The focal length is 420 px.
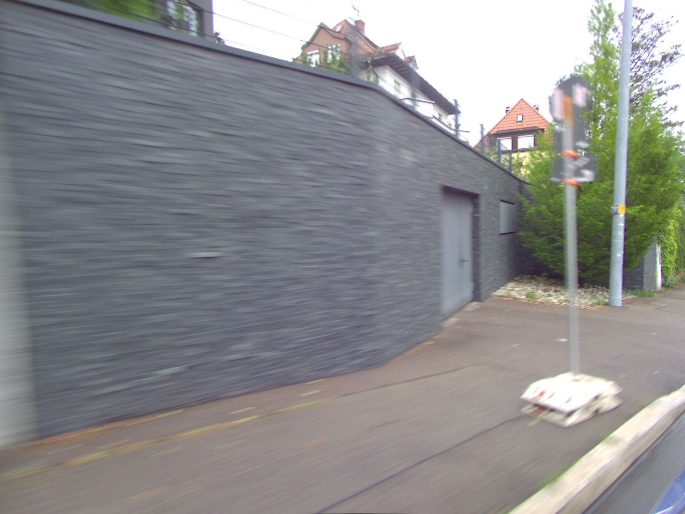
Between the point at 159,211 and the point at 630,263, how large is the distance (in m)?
12.3

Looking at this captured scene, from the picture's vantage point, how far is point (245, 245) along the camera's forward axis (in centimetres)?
373

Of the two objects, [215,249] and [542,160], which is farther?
[542,160]

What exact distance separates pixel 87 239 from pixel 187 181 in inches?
31.8

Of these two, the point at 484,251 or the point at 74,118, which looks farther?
the point at 484,251

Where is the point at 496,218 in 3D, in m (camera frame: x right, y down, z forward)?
(3.93, -0.94, 10.63)

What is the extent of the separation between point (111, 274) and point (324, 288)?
1.85 metres

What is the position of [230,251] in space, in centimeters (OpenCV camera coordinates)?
(-94, -4, 365)

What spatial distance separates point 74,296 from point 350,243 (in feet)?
7.99

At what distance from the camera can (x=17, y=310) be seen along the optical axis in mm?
2822

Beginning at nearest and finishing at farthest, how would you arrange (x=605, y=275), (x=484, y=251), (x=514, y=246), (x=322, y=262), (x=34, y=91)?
1. (x=34, y=91)
2. (x=322, y=262)
3. (x=484, y=251)
4. (x=605, y=275)
5. (x=514, y=246)

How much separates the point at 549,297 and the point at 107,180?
969 cm

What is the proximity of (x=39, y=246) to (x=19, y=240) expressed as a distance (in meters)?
0.12

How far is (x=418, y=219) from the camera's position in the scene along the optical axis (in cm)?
574

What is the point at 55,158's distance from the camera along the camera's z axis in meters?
2.89

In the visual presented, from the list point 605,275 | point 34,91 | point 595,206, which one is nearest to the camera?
point 34,91

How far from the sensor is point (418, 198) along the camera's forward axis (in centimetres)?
573

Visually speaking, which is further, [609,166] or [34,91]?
[609,166]

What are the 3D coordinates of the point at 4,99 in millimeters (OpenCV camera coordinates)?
(-2111, -949, 2751)

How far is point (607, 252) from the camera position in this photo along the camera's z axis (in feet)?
37.2

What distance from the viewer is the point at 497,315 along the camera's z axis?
800 centimetres

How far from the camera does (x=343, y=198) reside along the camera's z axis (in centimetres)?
434

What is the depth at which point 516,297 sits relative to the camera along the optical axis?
32.4ft
